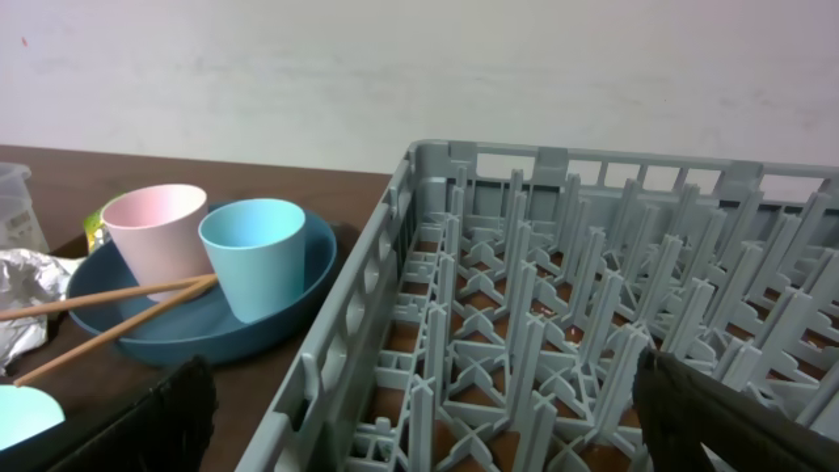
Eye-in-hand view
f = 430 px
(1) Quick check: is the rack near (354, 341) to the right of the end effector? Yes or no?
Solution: No
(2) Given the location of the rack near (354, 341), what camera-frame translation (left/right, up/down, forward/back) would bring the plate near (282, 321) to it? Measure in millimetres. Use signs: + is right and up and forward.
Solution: 59, 0, -54
